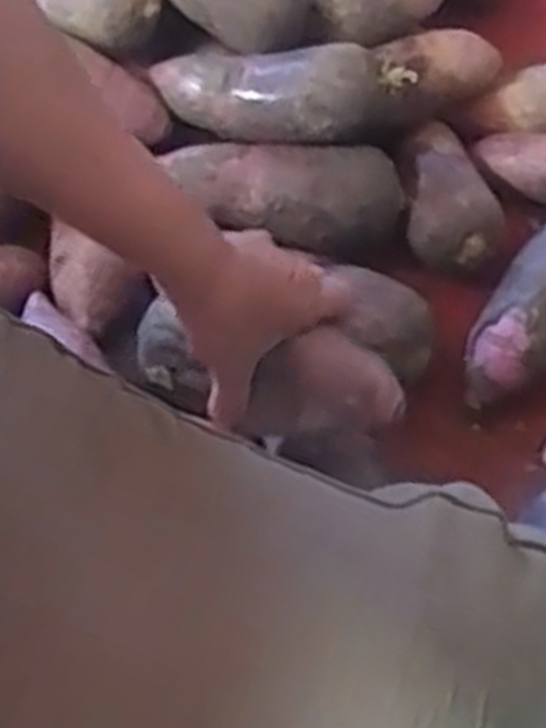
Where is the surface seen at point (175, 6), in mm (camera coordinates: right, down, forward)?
(-71, -255, 792)

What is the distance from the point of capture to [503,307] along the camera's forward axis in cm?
75.4

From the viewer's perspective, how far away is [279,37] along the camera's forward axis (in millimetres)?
781

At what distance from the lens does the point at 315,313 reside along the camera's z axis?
0.65 m

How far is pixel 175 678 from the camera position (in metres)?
0.32

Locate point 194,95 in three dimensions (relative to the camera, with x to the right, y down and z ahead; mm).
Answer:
(-56, -186, 776)

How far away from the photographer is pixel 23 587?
0.34 meters

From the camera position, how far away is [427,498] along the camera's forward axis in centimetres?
35.6

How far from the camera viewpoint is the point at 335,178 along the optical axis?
0.77m

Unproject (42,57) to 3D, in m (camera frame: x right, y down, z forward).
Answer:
(-0.096, -0.127, 0.468)

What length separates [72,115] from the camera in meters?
0.49

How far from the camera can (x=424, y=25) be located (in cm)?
85.2
